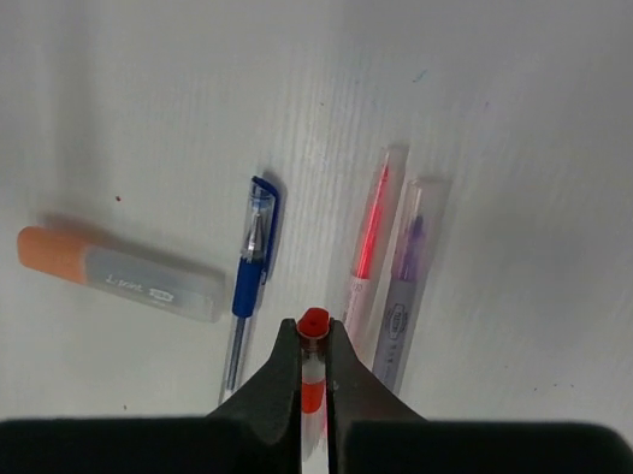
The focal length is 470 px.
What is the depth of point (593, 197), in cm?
16.1
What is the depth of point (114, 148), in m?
0.223
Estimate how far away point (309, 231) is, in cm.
20.3
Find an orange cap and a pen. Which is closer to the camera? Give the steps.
Orange cap: pixel (54, 253), depth ≈ 24.0 cm
Pen: pixel (264, 195), depth ≈ 19.7 cm
Comparison: 19.7 < 24.0
Answer: pen
